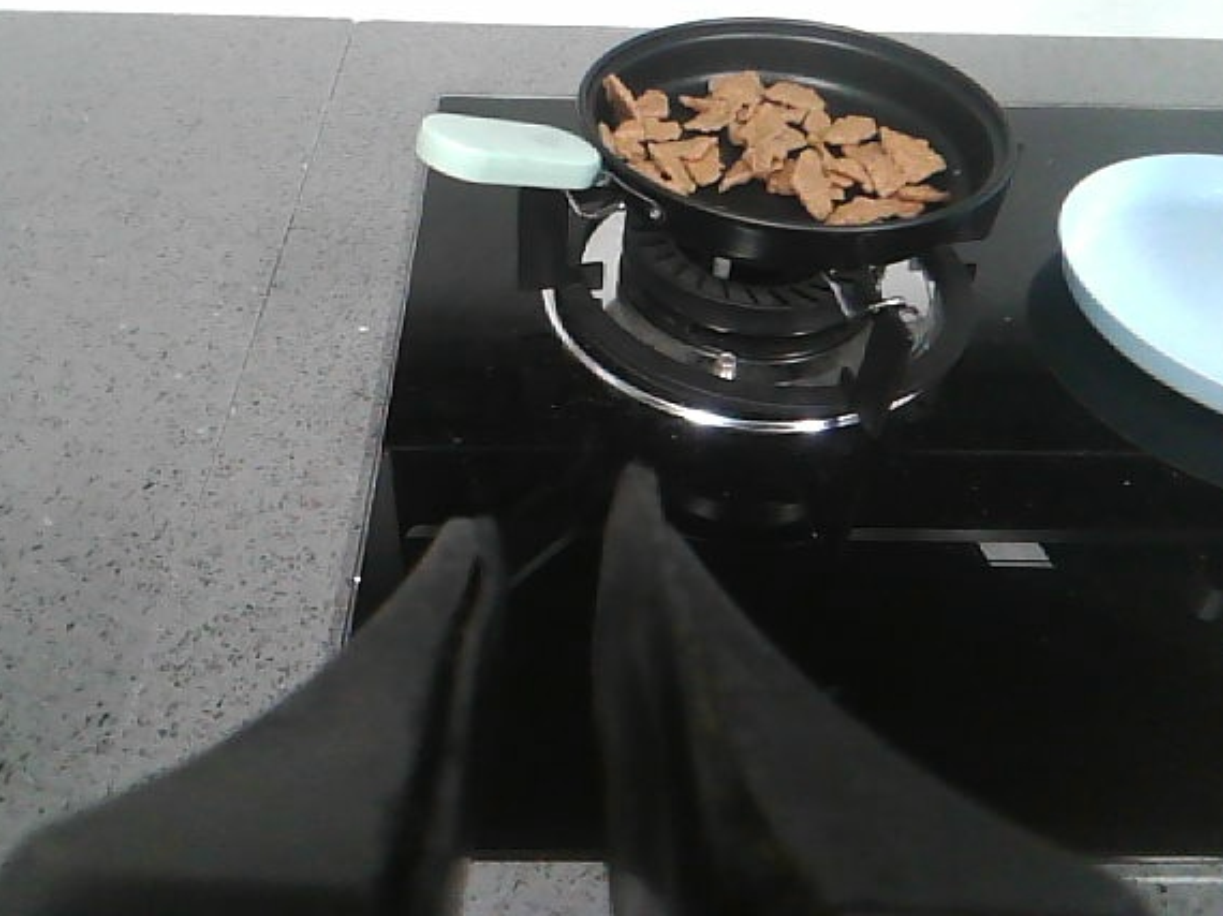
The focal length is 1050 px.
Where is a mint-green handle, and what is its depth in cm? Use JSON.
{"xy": [509, 149], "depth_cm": 32.5}
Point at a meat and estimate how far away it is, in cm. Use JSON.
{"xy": [784, 127], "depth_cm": 42.2}
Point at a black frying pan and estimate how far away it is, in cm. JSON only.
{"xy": [958, 209], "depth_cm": 35.4}
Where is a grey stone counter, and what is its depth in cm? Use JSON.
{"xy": [119, 382], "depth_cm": 41.5}
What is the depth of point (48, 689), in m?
0.317
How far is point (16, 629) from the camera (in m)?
0.331
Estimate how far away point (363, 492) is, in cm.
37.6
